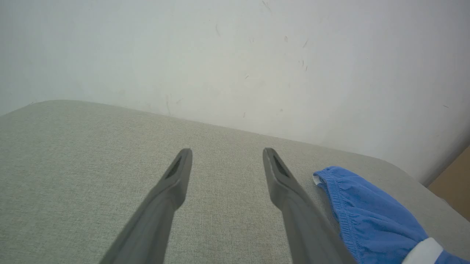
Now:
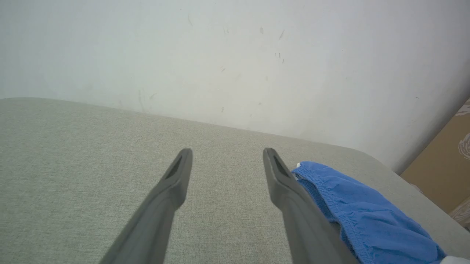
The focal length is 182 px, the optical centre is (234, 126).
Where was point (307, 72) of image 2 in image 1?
[330, 79]
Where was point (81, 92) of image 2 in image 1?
[115, 96]
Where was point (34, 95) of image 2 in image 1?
[73, 98]
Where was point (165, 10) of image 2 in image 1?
[195, 21]
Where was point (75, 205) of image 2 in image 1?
[120, 199]
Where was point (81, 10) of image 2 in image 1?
[119, 21]
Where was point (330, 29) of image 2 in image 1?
[355, 37]
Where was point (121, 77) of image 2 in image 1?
[152, 82]
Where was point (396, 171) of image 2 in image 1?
[423, 183]
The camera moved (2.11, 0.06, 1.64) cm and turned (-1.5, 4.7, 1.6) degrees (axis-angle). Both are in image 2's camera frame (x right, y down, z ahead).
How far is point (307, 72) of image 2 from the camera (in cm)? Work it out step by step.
In image 1: (330, 79)
Lens distortion: small
With the camera's turn undone = (330, 79) rotated by (1.5, -4.7, -1.6) degrees = (311, 73)
Disparity in x = 311 - 307 = 4 px, too small to triangulate
Estimated depth ≈ 60.6 cm
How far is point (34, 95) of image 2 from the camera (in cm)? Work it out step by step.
In image 1: (73, 98)
Lens distortion: too large to triangulate
Estimated depth ≈ 51.5 cm
